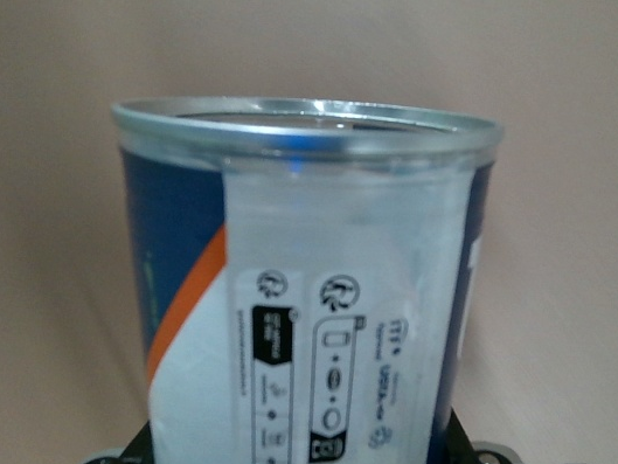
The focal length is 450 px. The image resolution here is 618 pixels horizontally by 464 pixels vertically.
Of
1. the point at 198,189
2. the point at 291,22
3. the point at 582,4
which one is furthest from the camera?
the point at 291,22

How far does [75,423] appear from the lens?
0.25m

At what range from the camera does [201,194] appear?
0.08 m

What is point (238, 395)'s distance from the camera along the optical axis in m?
0.09

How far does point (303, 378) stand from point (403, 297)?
0.03 metres

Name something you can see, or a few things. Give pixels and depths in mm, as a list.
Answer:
- can (311, 313): 82 mm

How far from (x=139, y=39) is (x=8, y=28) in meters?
0.08

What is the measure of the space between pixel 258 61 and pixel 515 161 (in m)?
0.13

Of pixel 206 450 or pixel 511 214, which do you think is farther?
pixel 511 214

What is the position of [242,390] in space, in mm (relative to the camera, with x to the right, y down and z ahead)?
(-13, 31, 87)

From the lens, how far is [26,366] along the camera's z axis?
25.9cm

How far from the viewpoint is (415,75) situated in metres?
0.21

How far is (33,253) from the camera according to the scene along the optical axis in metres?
0.26

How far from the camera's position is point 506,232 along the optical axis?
197 millimetres

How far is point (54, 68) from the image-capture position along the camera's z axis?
0.856ft

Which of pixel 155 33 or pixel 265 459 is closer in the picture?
pixel 265 459

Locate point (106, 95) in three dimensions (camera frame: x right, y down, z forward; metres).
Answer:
(-0.109, -0.074, 0.251)

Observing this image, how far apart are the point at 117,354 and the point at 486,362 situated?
0.19 m
